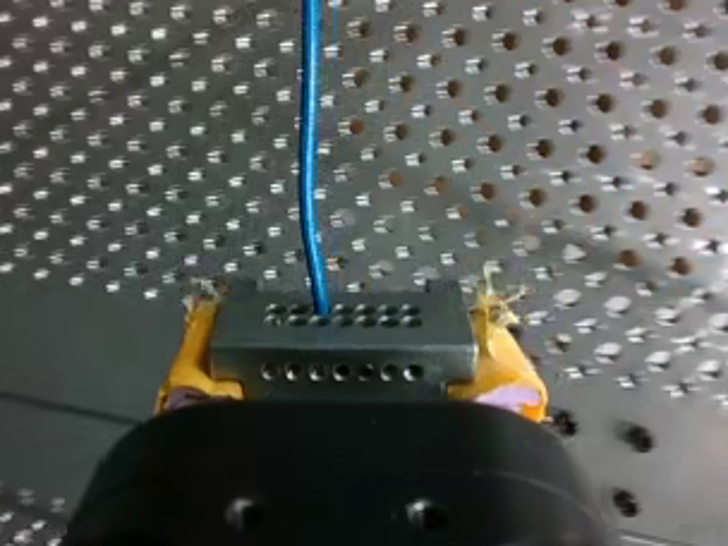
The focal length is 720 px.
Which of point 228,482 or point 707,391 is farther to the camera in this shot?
point 707,391

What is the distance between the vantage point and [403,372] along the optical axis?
11.5 cm

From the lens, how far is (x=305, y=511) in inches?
2.82

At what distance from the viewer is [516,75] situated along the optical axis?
295mm

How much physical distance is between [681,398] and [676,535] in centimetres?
6.2

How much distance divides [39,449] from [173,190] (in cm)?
16.1

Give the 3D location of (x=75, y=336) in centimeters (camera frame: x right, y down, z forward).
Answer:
(-14.6, 3.2, 35.8)

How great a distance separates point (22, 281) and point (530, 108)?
259mm

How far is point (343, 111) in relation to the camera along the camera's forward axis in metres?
0.310

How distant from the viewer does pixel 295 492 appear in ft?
0.242

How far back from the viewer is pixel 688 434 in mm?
306

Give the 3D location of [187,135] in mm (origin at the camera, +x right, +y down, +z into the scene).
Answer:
(-81, -63, 327)

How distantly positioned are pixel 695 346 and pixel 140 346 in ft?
0.829

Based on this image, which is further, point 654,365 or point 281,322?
point 654,365

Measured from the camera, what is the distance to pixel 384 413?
84mm

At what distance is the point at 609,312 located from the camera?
30.4 cm

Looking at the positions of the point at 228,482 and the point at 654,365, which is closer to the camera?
the point at 228,482

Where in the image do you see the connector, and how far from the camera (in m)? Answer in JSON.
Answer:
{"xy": [338, 336], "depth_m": 0.117}
